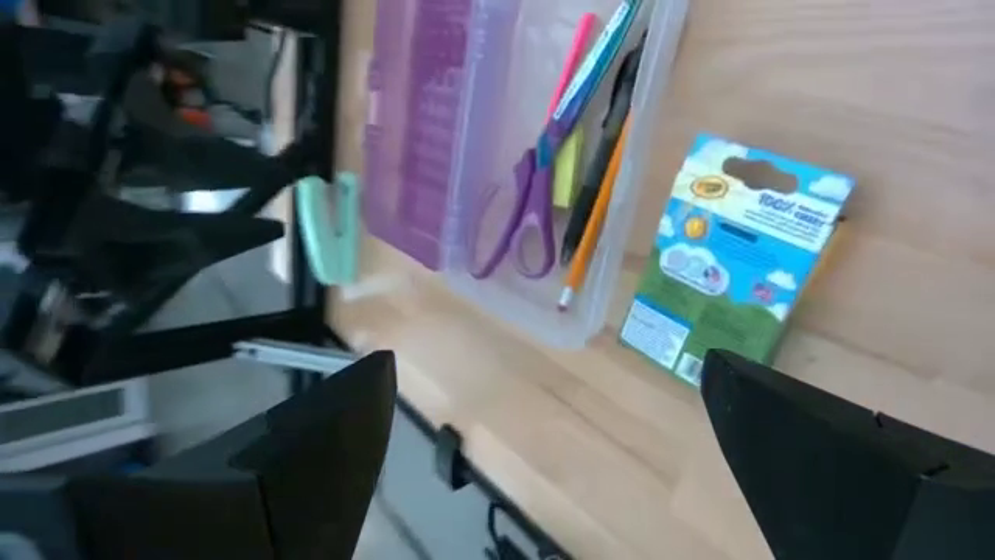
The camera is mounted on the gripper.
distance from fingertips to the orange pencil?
219 millimetres
